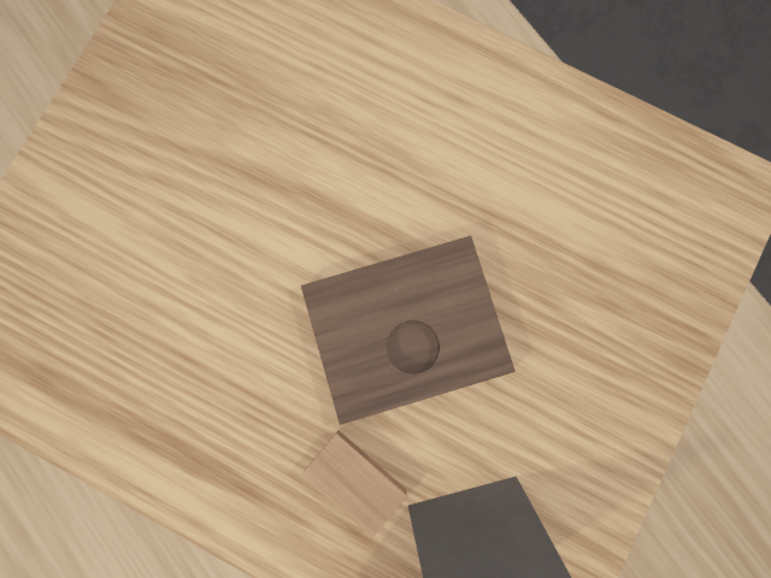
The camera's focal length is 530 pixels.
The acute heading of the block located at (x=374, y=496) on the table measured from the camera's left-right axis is 40°.
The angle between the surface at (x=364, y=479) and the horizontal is 0°.
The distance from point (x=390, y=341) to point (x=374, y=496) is 0.088 m.
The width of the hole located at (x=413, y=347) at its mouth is 0.031 m.
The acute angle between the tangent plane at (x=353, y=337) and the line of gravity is 90°.
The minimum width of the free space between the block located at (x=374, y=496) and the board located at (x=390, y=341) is 0.005 m.
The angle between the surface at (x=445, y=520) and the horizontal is 66°.
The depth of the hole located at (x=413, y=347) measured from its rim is 0.008 m.
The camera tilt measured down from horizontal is 83°.
